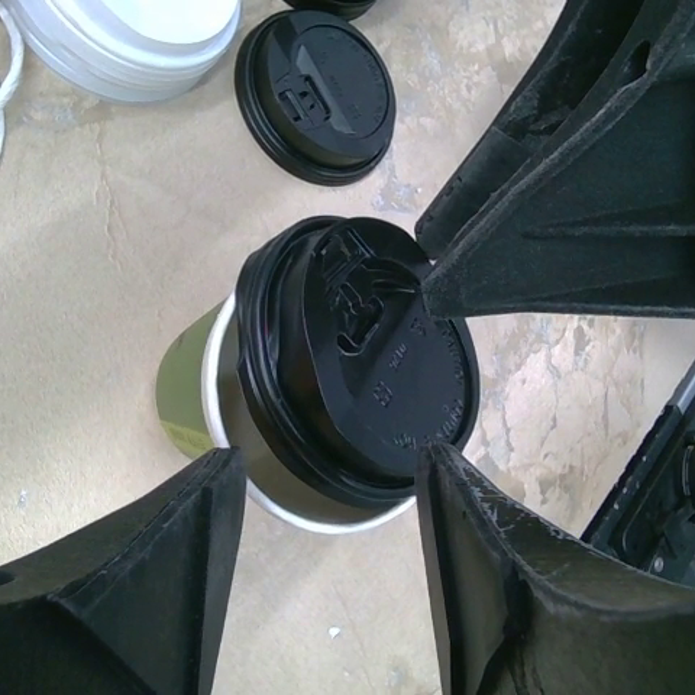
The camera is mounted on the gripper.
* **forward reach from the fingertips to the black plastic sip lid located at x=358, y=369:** 3.5 centimetres.
